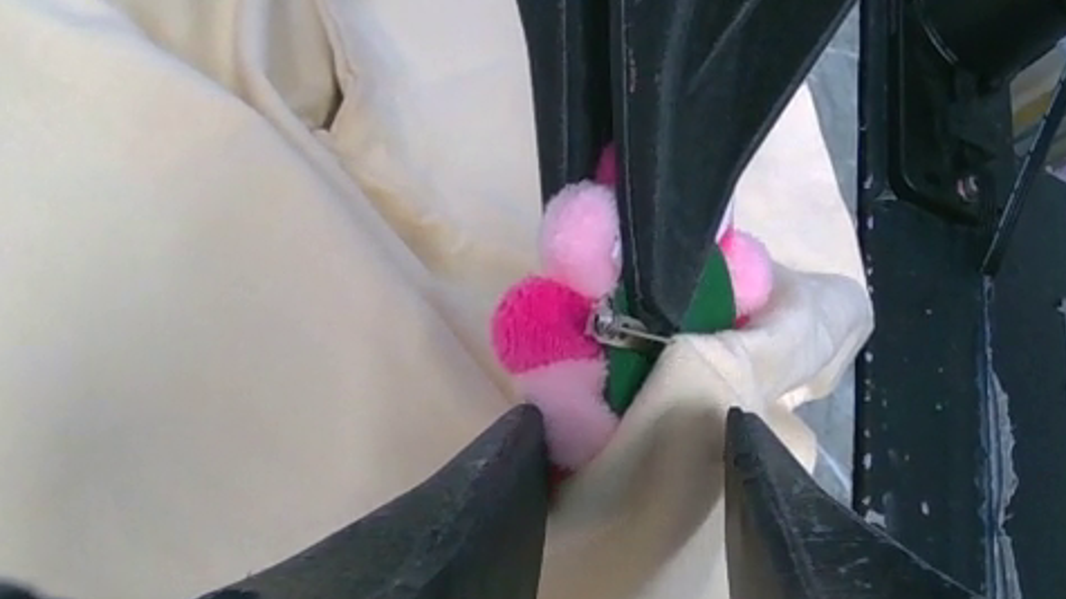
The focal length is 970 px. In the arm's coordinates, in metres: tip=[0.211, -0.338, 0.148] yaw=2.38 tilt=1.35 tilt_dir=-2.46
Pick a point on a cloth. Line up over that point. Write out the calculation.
Cloth: at (133, 196)
Going straight down, the gripper lands at: (635, 429)
Offset right in the image ≈ -0.082 m
Offset up in the image ≈ 0.082 m
Image right, in the arm's axes = (cos(yaw), sin(yaw)) = (cos(2.38), sin(2.38)) = (-0.724, 0.690)
Image up, in the arm's axes = (-sin(yaw), cos(yaw)) = (-0.690, -0.724)
Move = offset right × image right + offset up × image up = -0.082 × (-0.724, 0.690) + 0.082 × (-0.690, -0.724) = (0.003, -0.116) m
New position = tip + move = (0.211, -0.338) + (0.003, -0.116) = (0.214, -0.454) m
Length of the move = √(0.003² + (-0.116)²) = 0.116 m
Lined up before the move (within 0.02 m)? 0.116 ≥ 0.02, so no
